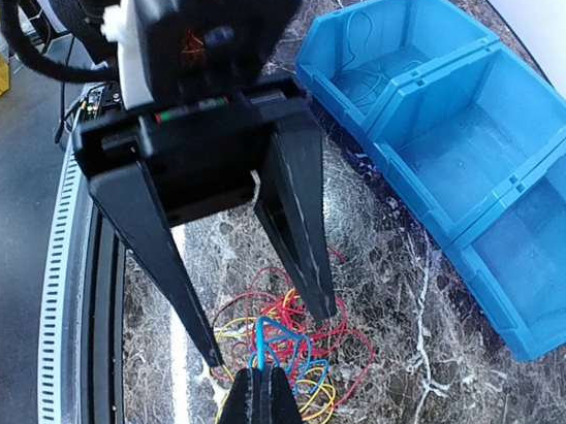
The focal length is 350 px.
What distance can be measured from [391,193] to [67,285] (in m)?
0.422

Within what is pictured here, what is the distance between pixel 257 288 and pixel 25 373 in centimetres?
32.6

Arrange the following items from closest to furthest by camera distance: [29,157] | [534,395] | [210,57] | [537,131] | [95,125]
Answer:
1. [210,57]
2. [95,125]
3. [534,395]
4. [537,131]
5. [29,157]

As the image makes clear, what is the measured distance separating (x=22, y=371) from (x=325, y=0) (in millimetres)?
794

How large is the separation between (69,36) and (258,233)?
0.649 meters

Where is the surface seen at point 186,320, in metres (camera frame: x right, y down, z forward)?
(-0.033, 0.038, 0.115)

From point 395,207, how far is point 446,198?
0.070 meters

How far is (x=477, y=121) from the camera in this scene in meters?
0.453

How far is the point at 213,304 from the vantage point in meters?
0.374

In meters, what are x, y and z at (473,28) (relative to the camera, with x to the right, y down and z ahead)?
(0.265, -0.247, 0.393)

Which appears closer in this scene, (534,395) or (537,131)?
(534,395)

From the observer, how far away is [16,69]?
1.973ft

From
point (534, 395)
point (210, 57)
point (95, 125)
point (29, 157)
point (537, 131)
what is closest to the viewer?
point (210, 57)

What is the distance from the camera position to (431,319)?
1.153ft

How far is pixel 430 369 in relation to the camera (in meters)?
0.328

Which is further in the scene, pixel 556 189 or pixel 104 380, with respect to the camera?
pixel 556 189

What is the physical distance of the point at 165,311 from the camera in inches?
14.67

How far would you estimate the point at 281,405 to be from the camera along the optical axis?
7.2 centimetres

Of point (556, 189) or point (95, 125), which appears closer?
point (95, 125)

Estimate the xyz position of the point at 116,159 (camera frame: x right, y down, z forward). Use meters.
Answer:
(-0.065, -0.021, 0.127)

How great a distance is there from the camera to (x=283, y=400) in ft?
0.244

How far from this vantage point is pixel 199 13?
2.58 inches

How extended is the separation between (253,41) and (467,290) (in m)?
0.376
